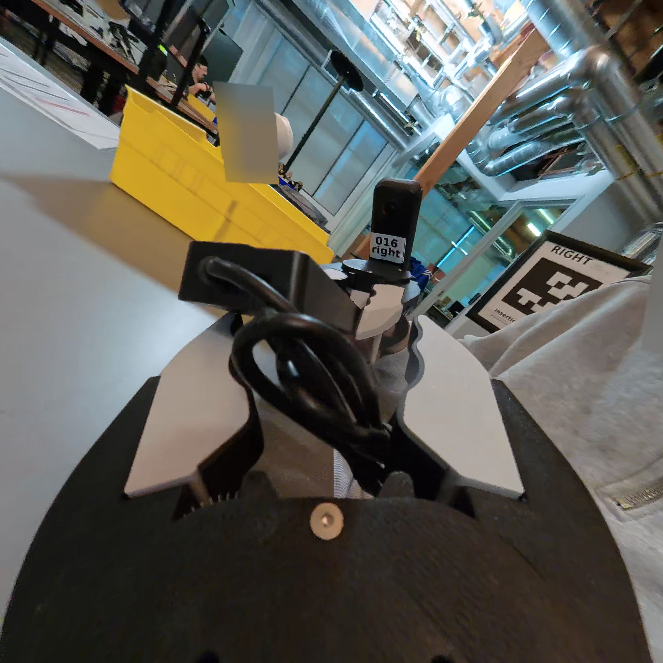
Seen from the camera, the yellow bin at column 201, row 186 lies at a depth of 13.2 inches.
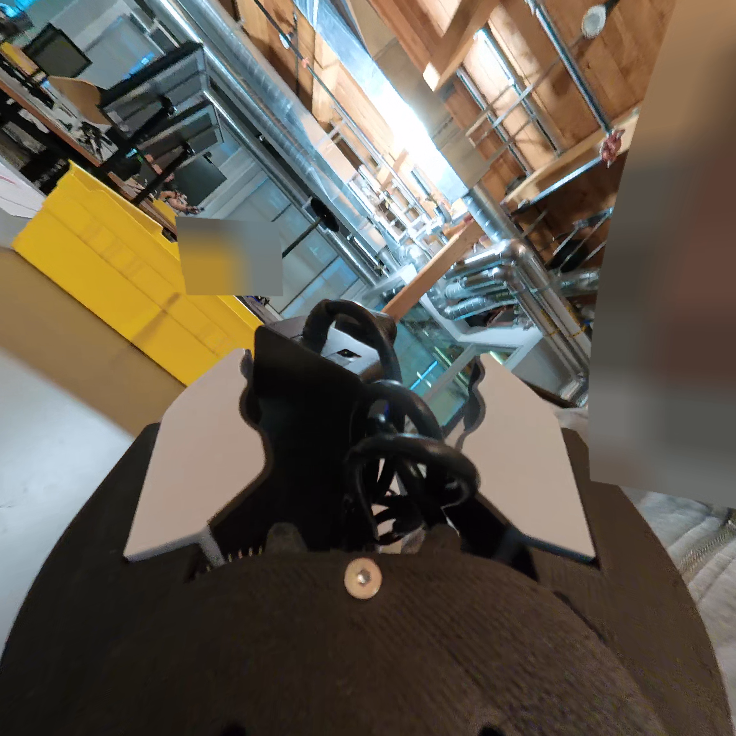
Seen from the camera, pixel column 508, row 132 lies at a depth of 111.1 inches.
